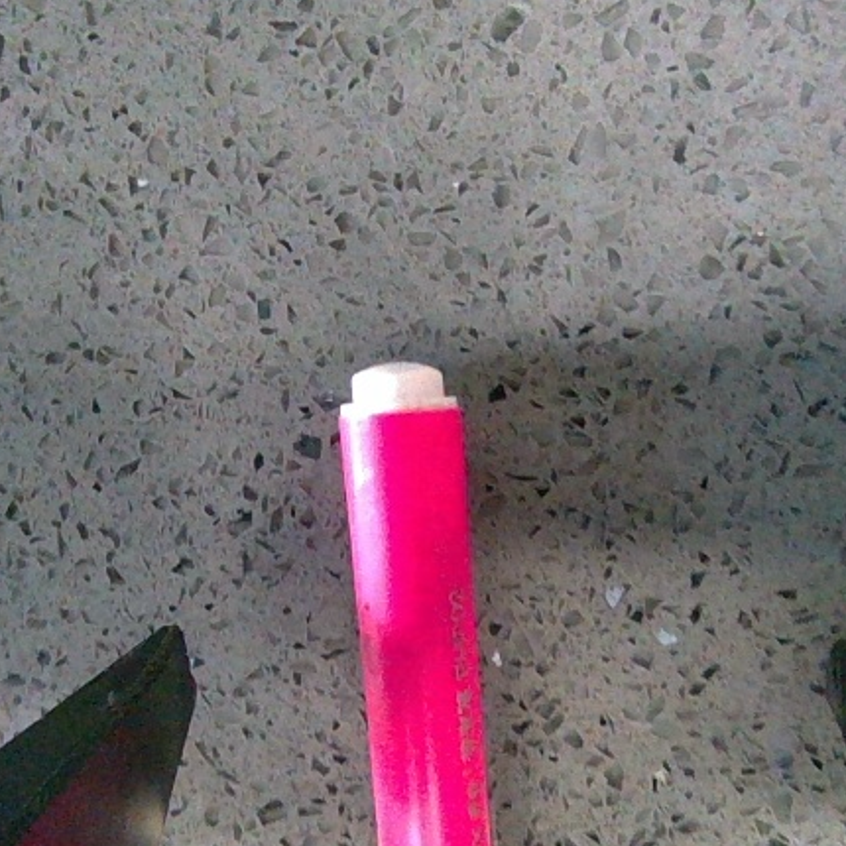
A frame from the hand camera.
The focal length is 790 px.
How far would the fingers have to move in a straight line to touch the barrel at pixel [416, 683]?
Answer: 0.011 m
